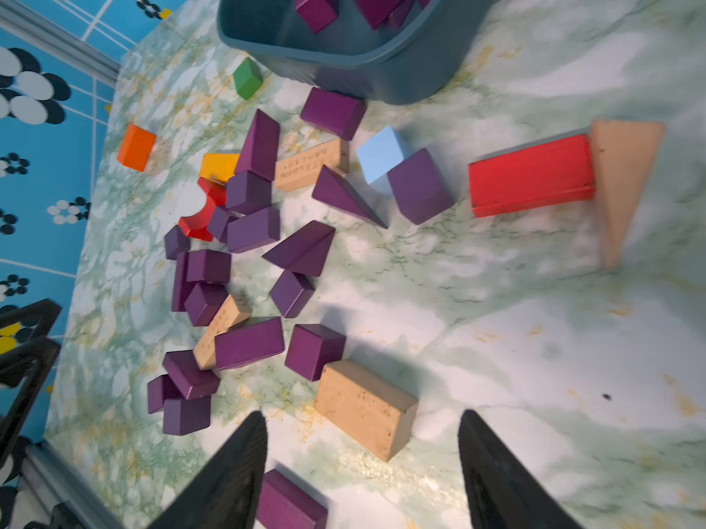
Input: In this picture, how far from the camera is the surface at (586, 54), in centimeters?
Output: 17.1 cm
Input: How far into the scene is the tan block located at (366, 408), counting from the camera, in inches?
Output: 7.0 in
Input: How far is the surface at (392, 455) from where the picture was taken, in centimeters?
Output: 17.1 cm
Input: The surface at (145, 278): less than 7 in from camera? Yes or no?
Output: No
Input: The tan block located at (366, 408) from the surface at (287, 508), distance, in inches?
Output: 4.1 in
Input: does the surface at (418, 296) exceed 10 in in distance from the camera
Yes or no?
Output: No
